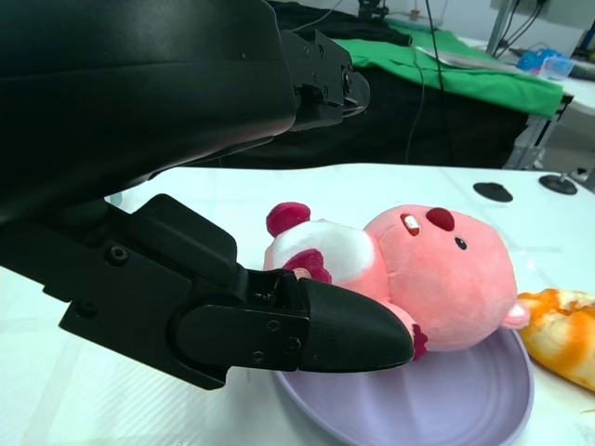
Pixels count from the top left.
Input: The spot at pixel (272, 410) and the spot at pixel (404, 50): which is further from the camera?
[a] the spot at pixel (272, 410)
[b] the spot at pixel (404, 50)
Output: [b] the spot at pixel (404, 50)
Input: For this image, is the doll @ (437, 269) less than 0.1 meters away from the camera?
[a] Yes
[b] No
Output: [b] No
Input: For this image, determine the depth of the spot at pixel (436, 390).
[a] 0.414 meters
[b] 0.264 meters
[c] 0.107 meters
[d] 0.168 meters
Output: [b] 0.264 meters
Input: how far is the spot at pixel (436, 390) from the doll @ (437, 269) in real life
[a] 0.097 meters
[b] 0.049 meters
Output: [a] 0.097 meters
